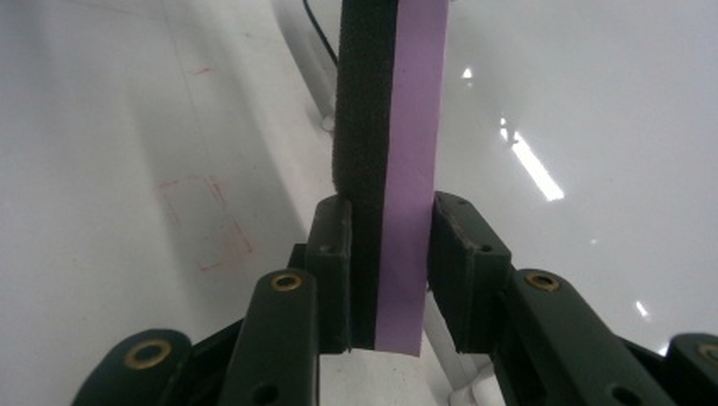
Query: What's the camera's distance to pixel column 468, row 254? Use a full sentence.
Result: Pixel column 468, row 254 has a depth from the camera of 7.2 centimetres.
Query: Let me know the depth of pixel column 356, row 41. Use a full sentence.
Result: Pixel column 356, row 41 is at a depth of 8.7 centimetres.
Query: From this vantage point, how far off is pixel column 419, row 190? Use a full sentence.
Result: Pixel column 419, row 190 lies at roughly 8.9 centimetres from the camera.
